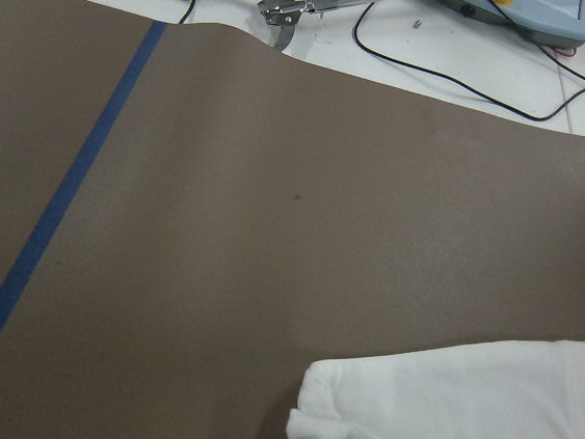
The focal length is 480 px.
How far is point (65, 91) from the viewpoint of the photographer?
0.954 ft

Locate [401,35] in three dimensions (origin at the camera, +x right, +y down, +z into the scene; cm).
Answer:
(12.8, -21.5, 56.4)

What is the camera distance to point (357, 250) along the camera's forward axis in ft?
0.890

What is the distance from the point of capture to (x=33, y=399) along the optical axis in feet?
0.662

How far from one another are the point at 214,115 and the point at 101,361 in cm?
16.0

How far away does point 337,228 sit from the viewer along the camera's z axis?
0.906 feet

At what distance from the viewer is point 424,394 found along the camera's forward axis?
231 mm

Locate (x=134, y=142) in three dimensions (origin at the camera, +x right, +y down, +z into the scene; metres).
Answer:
(-0.092, -0.045, 0.281)

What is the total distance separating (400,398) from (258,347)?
71 millimetres

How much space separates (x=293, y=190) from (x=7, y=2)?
23.2cm

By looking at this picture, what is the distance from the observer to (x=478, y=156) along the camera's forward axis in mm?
330

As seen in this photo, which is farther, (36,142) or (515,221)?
(515,221)

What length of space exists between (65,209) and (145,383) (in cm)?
10.1

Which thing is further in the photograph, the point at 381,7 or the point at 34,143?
the point at 381,7

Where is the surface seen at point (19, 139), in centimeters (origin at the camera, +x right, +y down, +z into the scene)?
(-15.0, -4.4, 26.7)

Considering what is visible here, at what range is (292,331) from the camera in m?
0.239

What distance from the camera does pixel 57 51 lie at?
0.307m

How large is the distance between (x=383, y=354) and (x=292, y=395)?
5.1cm

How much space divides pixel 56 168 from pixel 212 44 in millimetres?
139

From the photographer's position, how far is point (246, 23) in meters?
0.525

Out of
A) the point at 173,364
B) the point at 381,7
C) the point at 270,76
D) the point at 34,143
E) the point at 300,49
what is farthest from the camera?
the point at 381,7

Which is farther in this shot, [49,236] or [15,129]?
[15,129]

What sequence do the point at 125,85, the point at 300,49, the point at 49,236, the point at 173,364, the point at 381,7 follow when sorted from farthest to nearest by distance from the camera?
the point at 381,7 → the point at 300,49 → the point at 125,85 → the point at 49,236 → the point at 173,364
